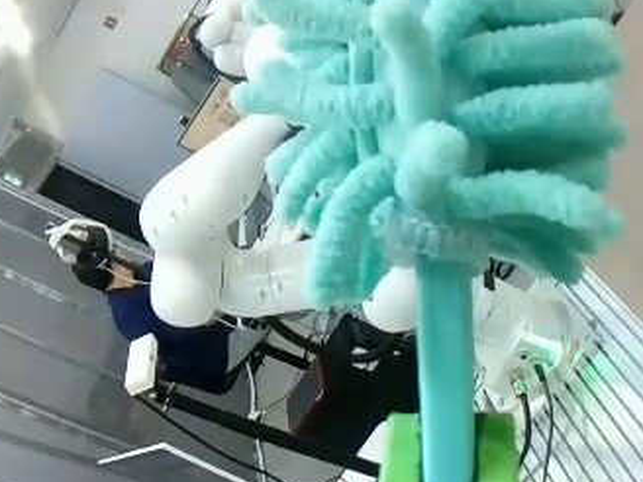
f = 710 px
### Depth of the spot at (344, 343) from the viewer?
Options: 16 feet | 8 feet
8 feet

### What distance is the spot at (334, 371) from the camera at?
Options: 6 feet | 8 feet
8 feet

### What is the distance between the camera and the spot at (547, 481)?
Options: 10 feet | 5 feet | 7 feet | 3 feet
3 feet

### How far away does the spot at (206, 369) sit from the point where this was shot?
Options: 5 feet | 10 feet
10 feet

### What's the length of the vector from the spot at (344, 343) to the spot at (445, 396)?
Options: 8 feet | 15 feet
8 feet

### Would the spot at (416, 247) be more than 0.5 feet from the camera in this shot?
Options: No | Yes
No

